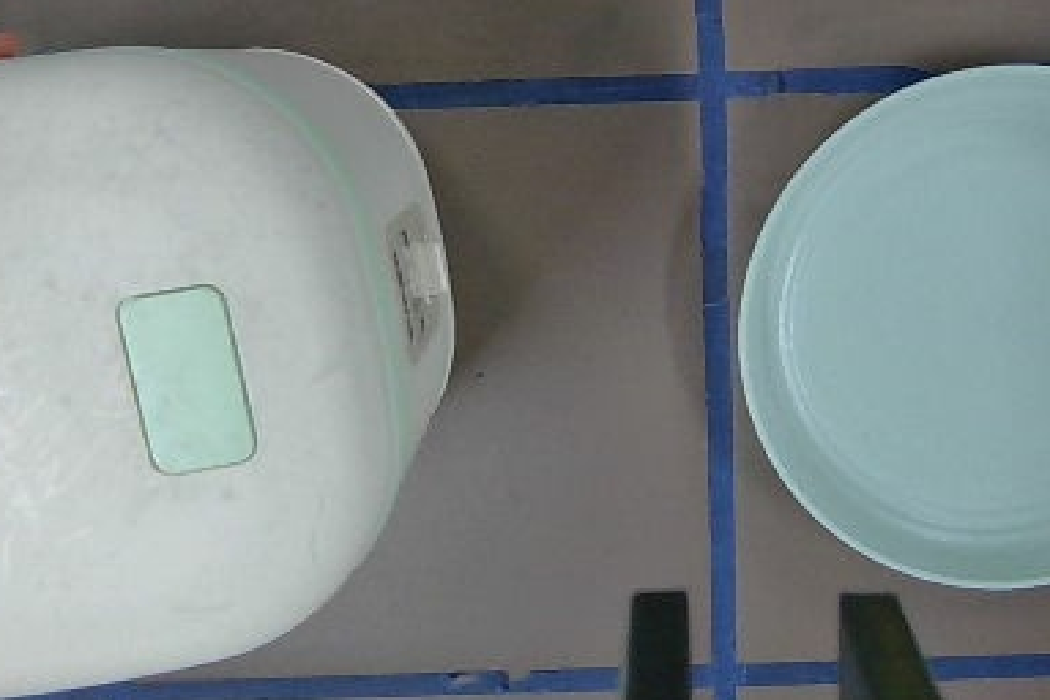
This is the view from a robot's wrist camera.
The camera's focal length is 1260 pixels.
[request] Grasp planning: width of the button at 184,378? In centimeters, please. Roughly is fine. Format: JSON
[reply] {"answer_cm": 3}
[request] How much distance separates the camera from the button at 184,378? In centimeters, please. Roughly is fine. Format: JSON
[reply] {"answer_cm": 31}
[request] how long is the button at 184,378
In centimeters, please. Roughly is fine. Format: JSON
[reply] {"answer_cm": 4}
